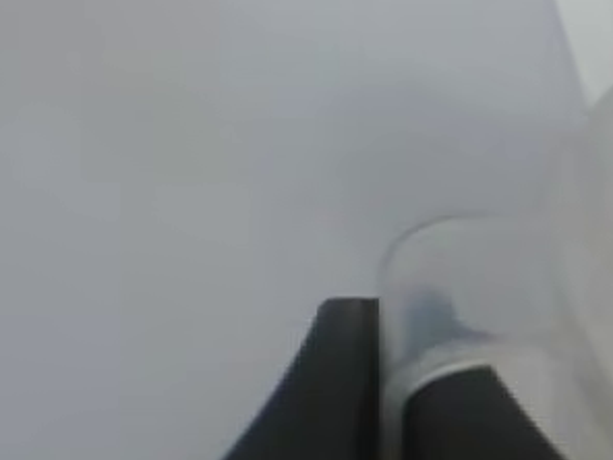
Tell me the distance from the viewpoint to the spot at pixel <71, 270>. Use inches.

The z-distance from the camera to the spot at pixel <71, 270> is 15.2 inches.

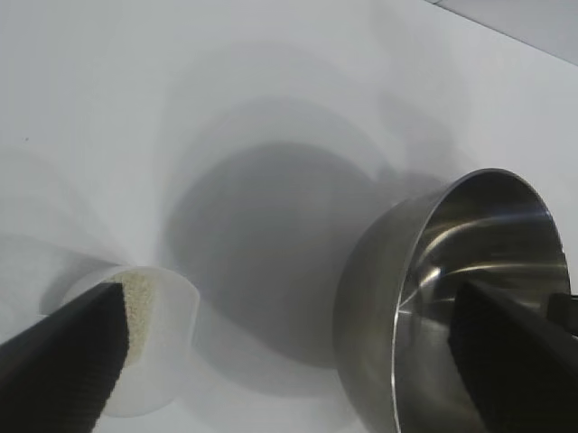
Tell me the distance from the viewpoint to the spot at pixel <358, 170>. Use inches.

The z-distance from the camera to the spot at pixel <358, 170> is 16.5 inches.

